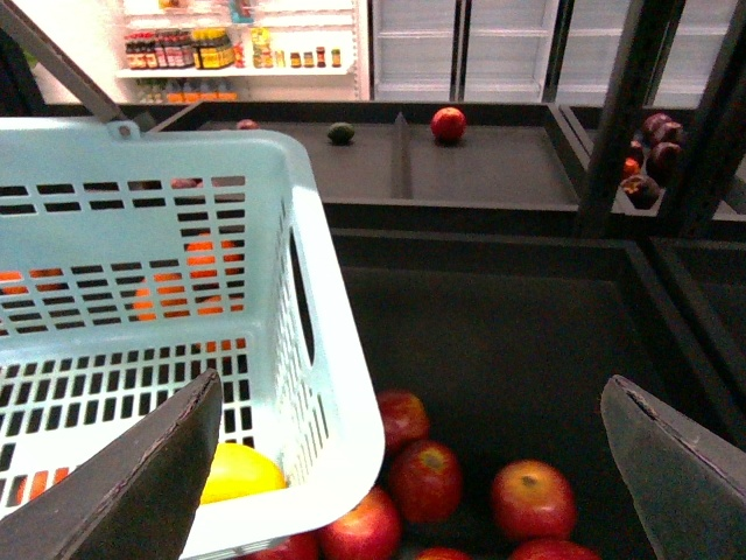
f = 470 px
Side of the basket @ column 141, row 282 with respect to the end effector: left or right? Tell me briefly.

Left, that's it.

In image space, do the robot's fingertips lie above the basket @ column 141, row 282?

No.

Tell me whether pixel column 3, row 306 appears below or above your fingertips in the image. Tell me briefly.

In the image, pixel column 3, row 306 is above the fingertips.

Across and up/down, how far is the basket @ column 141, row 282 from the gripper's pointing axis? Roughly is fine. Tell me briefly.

You'd move 216 millimetres left and 135 millimetres down.

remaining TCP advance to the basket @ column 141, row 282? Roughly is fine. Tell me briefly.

282 millimetres along the approach axis.

